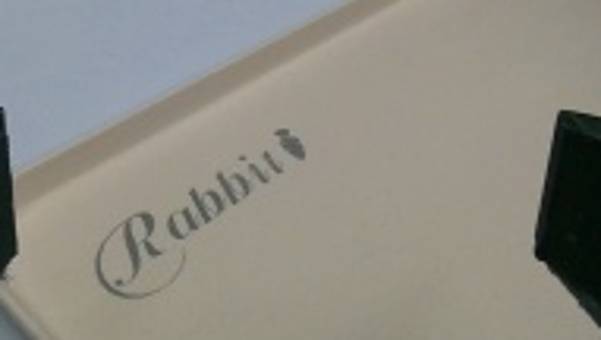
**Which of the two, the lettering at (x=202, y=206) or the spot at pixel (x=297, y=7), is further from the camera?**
spot at pixel (x=297, y=7)

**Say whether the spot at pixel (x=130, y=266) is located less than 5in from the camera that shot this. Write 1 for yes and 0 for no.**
0

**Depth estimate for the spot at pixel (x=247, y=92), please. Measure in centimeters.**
30.2

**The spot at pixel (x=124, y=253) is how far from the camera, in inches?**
9.0

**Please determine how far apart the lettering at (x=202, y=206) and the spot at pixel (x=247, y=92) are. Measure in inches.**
2.9

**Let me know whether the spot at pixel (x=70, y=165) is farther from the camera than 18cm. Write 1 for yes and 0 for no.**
1

